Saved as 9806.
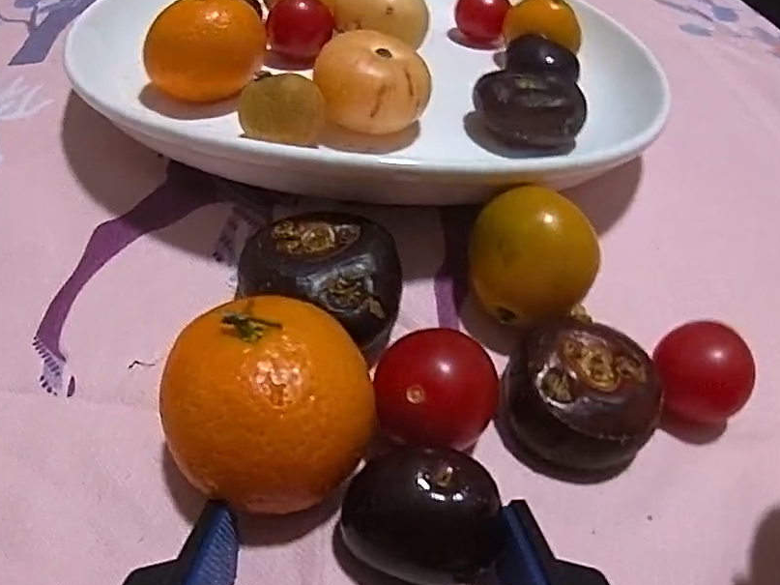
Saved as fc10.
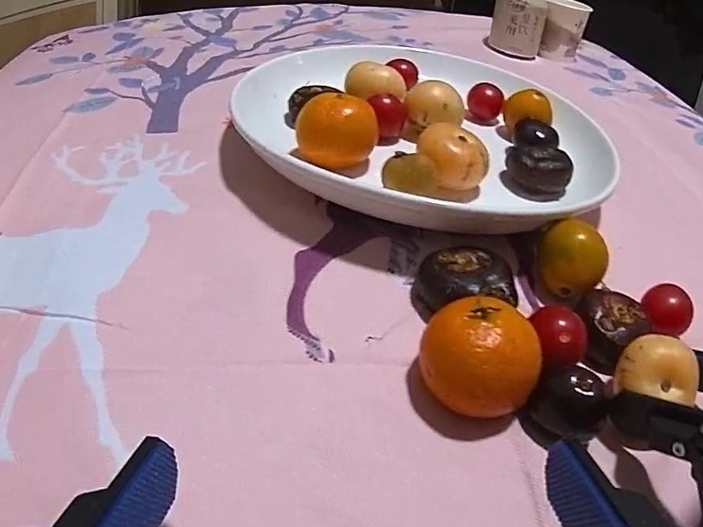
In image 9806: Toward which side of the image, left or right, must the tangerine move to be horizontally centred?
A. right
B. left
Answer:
A.
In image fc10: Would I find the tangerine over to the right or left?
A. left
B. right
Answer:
B.
